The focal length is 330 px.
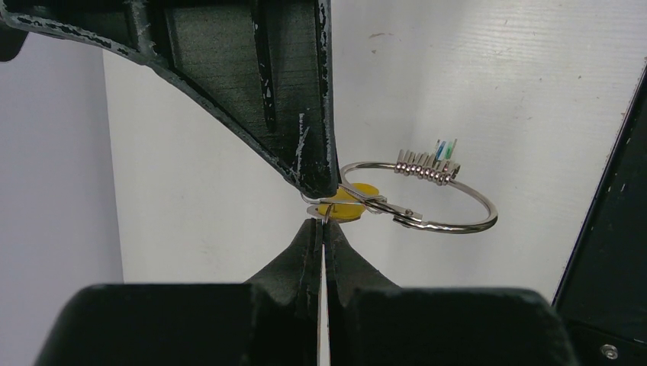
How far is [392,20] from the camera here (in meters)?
0.343

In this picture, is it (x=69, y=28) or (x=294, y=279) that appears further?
(x=69, y=28)

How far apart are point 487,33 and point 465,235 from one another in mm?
208

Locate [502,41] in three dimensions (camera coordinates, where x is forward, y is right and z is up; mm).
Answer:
(306, 163, 135)

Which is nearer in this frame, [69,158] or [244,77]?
[244,77]

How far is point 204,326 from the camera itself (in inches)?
1.23

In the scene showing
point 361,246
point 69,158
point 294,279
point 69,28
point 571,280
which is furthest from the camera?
point 69,158

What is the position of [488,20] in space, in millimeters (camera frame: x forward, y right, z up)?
(307, 150, 155)

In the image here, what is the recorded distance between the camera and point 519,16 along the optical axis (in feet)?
0.970

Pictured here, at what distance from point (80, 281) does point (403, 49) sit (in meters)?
0.704

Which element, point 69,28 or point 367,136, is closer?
point 69,28

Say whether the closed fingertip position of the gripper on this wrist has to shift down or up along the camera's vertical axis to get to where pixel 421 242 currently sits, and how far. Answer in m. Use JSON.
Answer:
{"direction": "down", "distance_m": 0.048}

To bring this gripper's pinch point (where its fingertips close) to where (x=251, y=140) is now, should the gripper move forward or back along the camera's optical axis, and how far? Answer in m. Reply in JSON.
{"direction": "back", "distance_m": 0.018}

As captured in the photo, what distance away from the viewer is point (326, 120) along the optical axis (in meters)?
0.125

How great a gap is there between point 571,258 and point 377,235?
20.3 centimetres

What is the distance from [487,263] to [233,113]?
33.9cm

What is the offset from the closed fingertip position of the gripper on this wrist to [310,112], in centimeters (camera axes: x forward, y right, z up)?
(-2.5, -0.5, 4.6)

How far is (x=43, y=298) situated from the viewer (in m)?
0.584

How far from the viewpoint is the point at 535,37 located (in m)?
0.295

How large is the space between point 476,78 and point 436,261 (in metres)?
0.207

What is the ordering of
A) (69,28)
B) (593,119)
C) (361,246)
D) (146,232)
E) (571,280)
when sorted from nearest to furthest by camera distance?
(69,28)
(593,119)
(571,280)
(361,246)
(146,232)

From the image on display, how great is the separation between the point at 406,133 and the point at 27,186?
0.592 metres

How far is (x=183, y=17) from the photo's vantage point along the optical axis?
0.110 m

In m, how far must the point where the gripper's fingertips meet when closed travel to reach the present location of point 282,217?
0.330

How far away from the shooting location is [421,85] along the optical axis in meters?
0.347

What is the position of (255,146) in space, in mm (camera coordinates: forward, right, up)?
(132, -29, 16)

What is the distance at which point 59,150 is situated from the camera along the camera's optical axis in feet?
1.792
